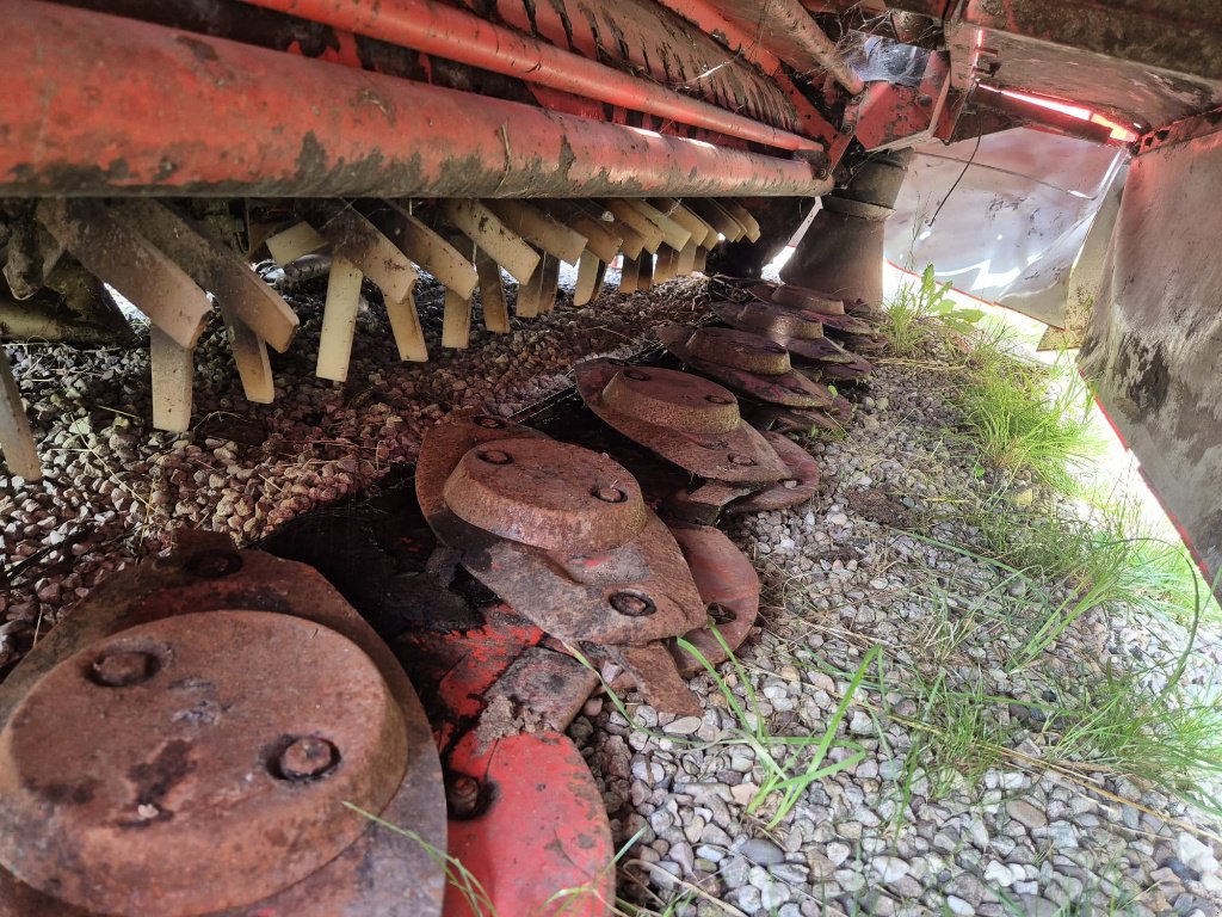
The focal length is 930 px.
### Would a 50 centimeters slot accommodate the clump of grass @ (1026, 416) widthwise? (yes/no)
Yes

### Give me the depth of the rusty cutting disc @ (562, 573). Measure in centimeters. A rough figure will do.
It's 88 centimeters away.

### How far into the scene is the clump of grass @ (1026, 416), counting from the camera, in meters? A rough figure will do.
It's 1.73 meters away.

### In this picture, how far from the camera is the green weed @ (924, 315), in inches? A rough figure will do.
About 107 inches from the camera.

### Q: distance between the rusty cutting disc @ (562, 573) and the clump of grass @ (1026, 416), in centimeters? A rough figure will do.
approx 119 centimeters

